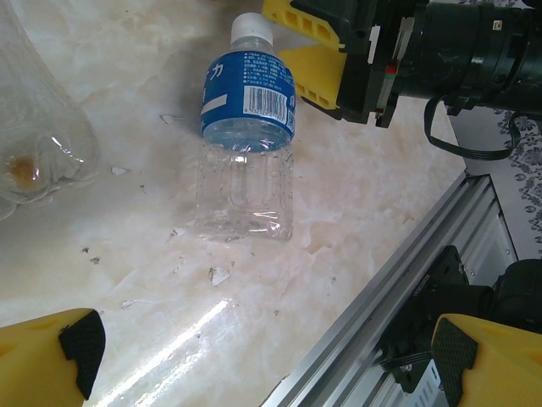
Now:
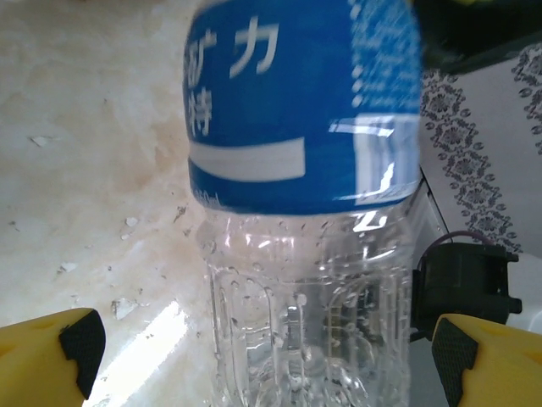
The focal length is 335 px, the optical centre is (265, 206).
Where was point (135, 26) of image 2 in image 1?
hidden
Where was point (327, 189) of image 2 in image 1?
moved
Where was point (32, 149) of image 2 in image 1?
[161, 125]
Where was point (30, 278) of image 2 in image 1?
[150, 236]
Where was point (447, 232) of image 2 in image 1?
[517, 260]
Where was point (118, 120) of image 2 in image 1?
hidden
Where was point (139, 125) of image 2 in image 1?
hidden
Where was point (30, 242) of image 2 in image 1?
[153, 204]
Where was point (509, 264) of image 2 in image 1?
out of view
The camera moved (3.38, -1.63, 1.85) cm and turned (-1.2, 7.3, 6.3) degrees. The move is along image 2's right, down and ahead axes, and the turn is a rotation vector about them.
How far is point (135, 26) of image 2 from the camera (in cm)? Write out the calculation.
In image 1: hidden, so can't triangulate
Depth by eye ~ 25.9 cm
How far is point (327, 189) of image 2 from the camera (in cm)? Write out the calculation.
In image 1: it moved, so can't triangulate
Depth by eye ~ 7.0 cm
